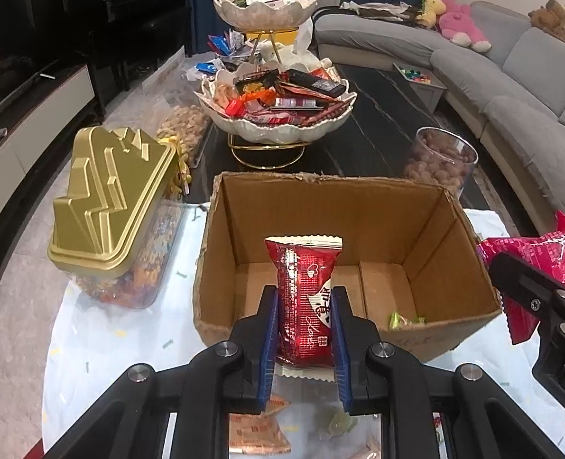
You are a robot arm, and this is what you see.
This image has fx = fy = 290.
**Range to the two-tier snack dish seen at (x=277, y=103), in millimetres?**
434 mm.

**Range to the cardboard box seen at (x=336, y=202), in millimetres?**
285 mm.

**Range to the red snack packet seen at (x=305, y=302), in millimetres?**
109 mm.

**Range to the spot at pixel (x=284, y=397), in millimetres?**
273 mm.

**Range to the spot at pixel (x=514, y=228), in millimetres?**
958 mm.

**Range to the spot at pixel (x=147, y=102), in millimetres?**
403 mm.

